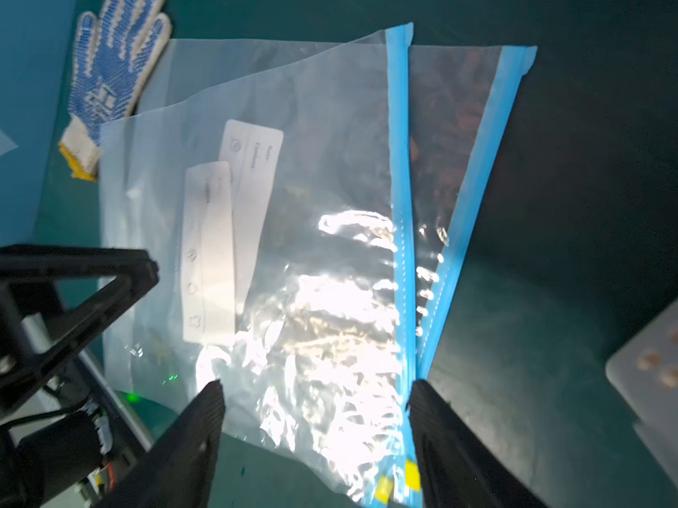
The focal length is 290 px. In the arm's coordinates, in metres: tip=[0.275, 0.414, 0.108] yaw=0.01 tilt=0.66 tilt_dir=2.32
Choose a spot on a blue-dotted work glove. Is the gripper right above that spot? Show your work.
Blue-dotted work glove: at (115, 66)
Going straight down, the gripper lands at: (383, 326)
Offset right in the image: about -0.296 m
Offset up in the image: about 0.230 m
Image right, in the arm's axes = (cos(yaw), sin(yaw)) = (cos(0.01), sin(0.01)) = (1.000, 0.010)
Image up, in the arm's axes = (-sin(yaw), cos(yaw)) = (-0.010, 1.000)
Move = offset right * image right + offset up * image up = -0.296 * (1.000, 0.010) + 0.230 * (-0.010, 1.000) = (-0.298, 0.227) m
Goal = tip + move = (0.275, 0.414) + (-0.298, 0.227) = (-0.023, 0.641) m
Length of the move = sqrt((-0.298)^2 + 0.227^2) = 0.375 m
Lined up (within 0.02 m)? 0.375 >= 0.02, so no
